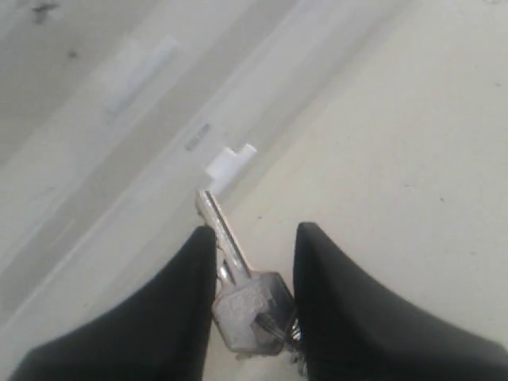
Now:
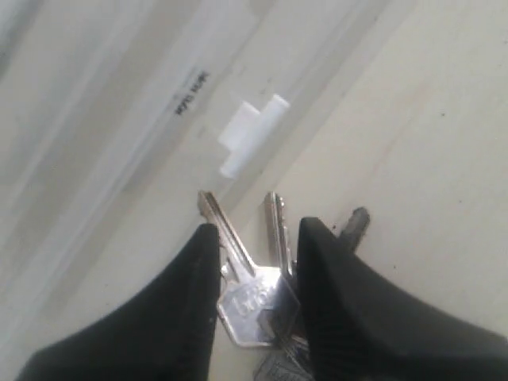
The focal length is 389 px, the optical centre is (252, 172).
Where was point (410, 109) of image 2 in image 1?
[315, 139]
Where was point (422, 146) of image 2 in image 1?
[322, 162]
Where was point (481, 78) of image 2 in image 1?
[355, 122]
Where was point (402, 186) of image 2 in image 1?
[310, 187]
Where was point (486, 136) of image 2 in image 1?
[358, 157]
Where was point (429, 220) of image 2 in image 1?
[326, 208]
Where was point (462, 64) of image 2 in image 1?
[345, 113]
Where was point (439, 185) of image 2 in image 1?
[331, 186]
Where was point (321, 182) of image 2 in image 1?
[257, 186]
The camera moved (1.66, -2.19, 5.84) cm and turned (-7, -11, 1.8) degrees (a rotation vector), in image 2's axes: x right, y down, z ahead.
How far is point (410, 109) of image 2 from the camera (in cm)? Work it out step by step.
Match in image 1: (315, 139)
Lens distortion: small
With the camera's turn undone = (315, 139) rotated by (7, 11, -1.8) degrees = (395, 84)
Parallax in y = 84 - 109 = -25 px
Pixels from centre = 84 - 172 = -88 px
Depth = (focal length * move down - pixels from centre * move ahead) / parallax = (389 * (-2.19) - (-88) * 5.84) / (-25) = (-851.91 - (-513.92)) / (-25) = -337.99 / (-25) = 13.5 cm
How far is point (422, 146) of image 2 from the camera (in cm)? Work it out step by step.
Match in image 1: (322, 162)
Lens distortion: small
With the camera's turn undone = (322, 162) rotated by (7, 11, -1.8) degrees = (403, 108)
Parallax in y = 108 - 146 = -38 px
Pixels from centre = 108 - 172 = -64 px
Depth = (focal length * move down - pixels from centre * move ahead) / parallax = (389 * (-2.19) - (-64) * 5.84) / (-38) = (-851.91 - (-373.76)) / (-38) = -478.15 / (-38) = 12.6 cm
